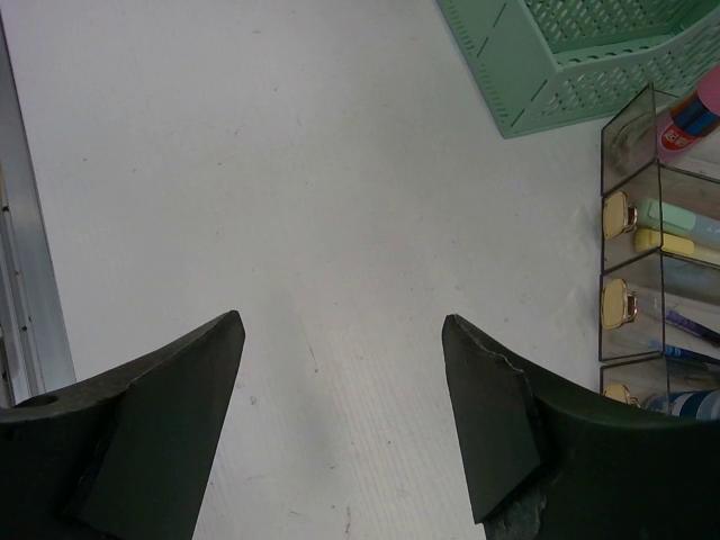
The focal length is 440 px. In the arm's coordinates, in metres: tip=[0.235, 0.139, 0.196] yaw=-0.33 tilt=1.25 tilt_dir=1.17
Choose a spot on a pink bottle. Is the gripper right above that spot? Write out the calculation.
Pink bottle: at (691, 118)
Going straight down, the gripper lands at: (305, 385)
Offset right in the picture ~ 0.291 m
Offset up in the picture ~ 0.204 m
Picture right, in the arm's axes = (cos(yaw), sin(yaw)) = (cos(-0.33), sin(-0.33)) = (0.946, -0.324)
Picture up, in the arm's axes = (-sin(yaw), cos(yaw)) = (0.324, 0.946)
Move = offset right * picture right + offset up * picture up = 0.291 * (0.946, -0.324) + 0.204 * (0.324, 0.946) = (0.341, 0.099) m
Goal = tip + move = (0.235, 0.139) + (0.341, 0.099) = (0.576, 0.238) m
Distance to move = sqrt(0.341**2 + 0.099**2) = 0.355 m
Lined up (within 0.02 m)? 0.355 >= 0.02, so no
